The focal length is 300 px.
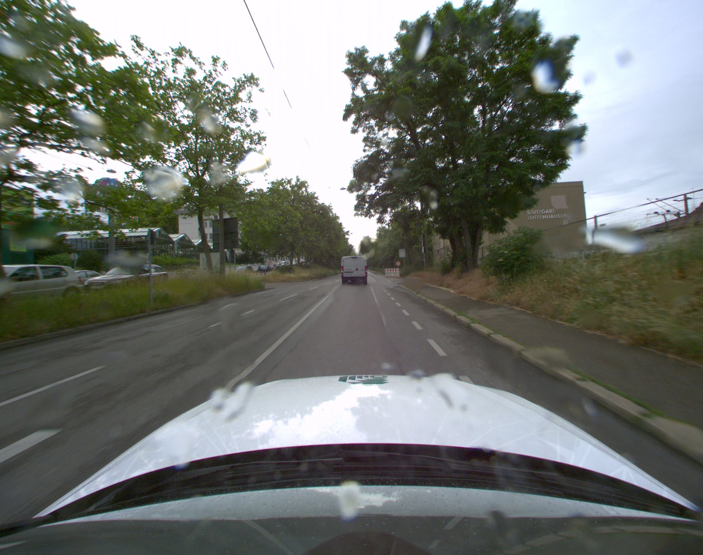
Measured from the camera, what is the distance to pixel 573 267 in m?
7.62

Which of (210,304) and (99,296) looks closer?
(99,296)

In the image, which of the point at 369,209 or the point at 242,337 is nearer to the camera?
the point at 242,337

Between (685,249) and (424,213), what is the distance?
54.5ft

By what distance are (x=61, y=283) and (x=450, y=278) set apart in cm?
1627

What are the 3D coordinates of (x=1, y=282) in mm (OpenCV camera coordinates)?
(-8827, 98, 7781)

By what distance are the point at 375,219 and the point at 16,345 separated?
17.1 m

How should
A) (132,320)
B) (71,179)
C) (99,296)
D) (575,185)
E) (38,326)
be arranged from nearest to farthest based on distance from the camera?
(38,326) < (71,179) < (132,320) < (99,296) < (575,185)

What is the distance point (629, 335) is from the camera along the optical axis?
470 centimetres

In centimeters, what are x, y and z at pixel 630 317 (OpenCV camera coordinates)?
(440, 62, 463)

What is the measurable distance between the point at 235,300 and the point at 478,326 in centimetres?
1196

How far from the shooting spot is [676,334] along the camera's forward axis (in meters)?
3.95

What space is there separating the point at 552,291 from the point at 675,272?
226cm

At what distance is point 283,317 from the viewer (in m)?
9.20

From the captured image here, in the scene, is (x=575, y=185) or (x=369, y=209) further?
(x=575, y=185)

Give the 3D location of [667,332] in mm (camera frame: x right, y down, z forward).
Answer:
(4343, 744, 4026)

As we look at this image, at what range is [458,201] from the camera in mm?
14169

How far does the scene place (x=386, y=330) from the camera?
677 cm

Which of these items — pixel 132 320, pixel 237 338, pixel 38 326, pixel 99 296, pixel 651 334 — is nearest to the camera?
pixel 651 334

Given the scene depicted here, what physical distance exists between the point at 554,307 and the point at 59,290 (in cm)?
1364

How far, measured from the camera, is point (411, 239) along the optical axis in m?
36.5

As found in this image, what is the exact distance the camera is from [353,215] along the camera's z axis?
1925 cm

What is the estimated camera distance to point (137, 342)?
683cm
